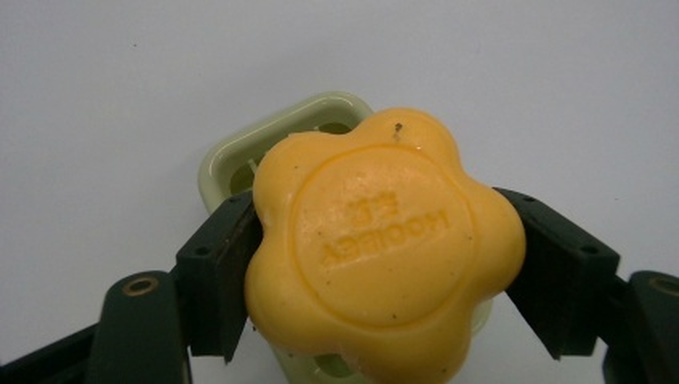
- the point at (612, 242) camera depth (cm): 16.8
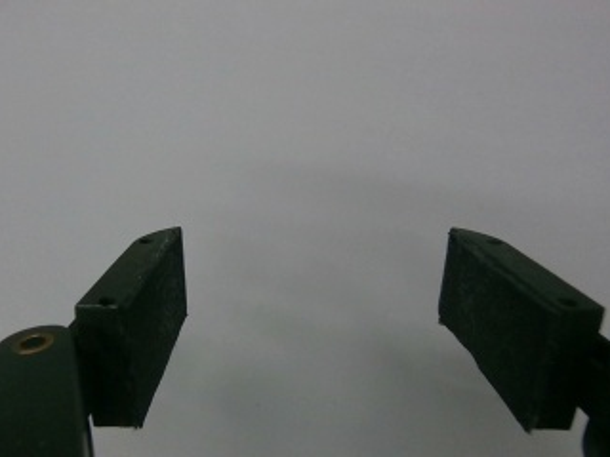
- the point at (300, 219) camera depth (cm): 15.0
